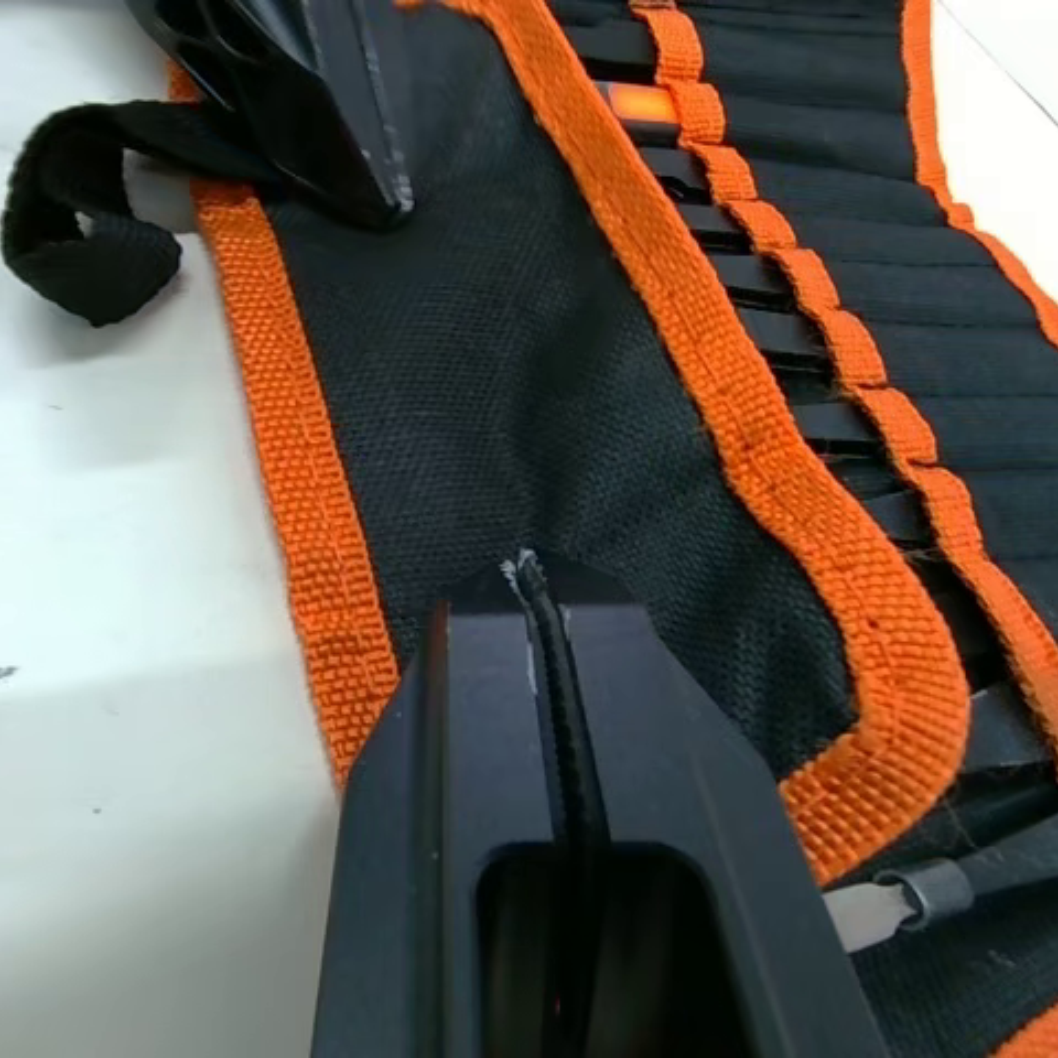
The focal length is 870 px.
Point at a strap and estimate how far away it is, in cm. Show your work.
Pixel: (100, 270)
Edges: (49, 118), (179, 258)
Size in the image = sqrt((179 - 49)^2 + (258 - 118)^2) = 191 px
Actual size ≈ 2.4 cm
Depth = focal length * actual size / size in the image = 870 * 2.4 / 191 = 10.9 cm
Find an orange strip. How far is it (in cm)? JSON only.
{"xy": [884, 772], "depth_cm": 8.8}
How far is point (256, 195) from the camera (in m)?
0.132
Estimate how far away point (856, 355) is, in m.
0.134
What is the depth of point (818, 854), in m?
0.086
